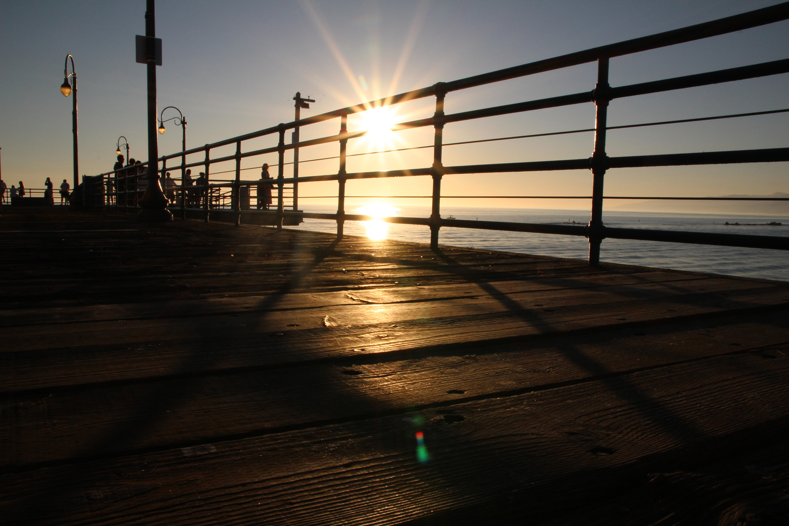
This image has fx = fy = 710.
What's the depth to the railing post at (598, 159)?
361 centimeters.
